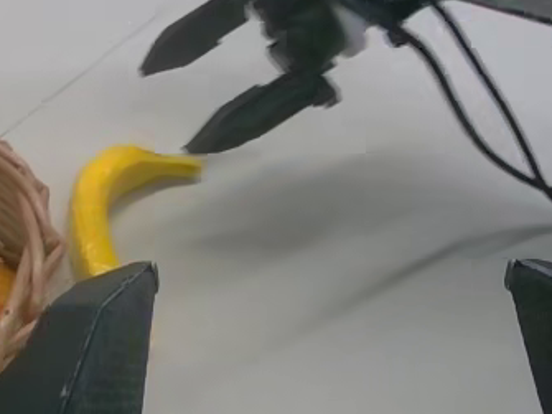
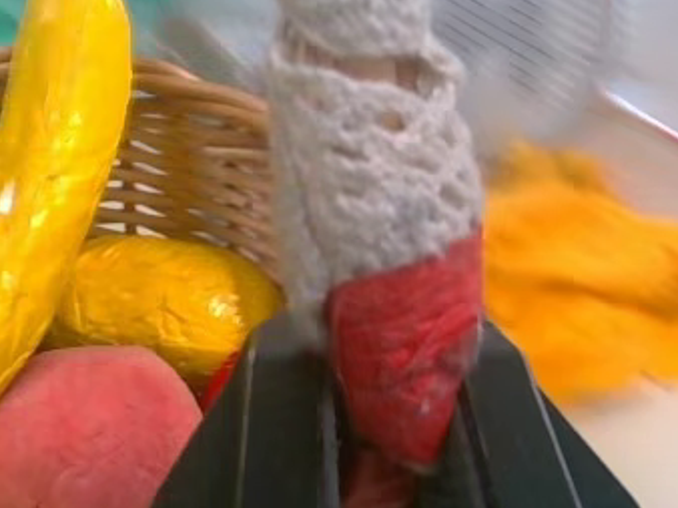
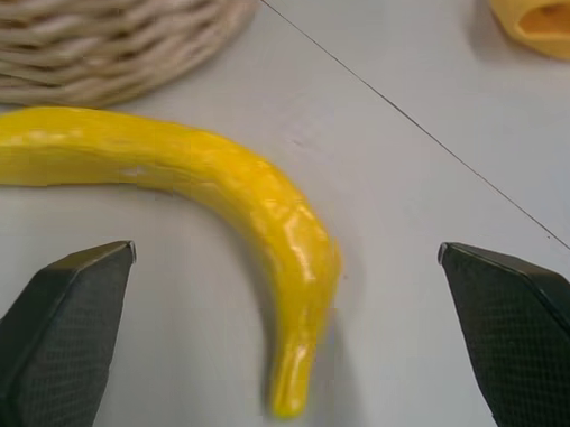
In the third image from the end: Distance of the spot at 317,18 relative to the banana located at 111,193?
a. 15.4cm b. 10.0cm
a. 15.4cm

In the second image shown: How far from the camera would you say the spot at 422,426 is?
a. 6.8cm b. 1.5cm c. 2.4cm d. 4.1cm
a. 6.8cm

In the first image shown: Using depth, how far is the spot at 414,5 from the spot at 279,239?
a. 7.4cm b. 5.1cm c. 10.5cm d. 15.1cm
d. 15.1cm

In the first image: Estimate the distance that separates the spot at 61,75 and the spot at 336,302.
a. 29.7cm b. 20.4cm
a. 29.7cm

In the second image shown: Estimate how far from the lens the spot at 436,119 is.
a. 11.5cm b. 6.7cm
b. 6.7cm

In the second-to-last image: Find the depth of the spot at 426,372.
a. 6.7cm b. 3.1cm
a. 6.7cm

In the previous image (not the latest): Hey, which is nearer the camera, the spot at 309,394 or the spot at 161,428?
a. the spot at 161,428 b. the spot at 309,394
b. the spot at 309,394

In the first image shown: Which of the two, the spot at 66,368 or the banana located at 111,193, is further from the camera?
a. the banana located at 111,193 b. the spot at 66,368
a. the banana located at 111,193

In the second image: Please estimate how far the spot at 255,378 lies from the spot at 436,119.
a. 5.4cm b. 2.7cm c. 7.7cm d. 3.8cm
b. 2.7cm

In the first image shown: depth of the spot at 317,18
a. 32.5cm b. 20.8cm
a. 32.5cm

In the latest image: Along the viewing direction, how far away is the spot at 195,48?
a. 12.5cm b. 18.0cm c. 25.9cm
b. 18.0cm

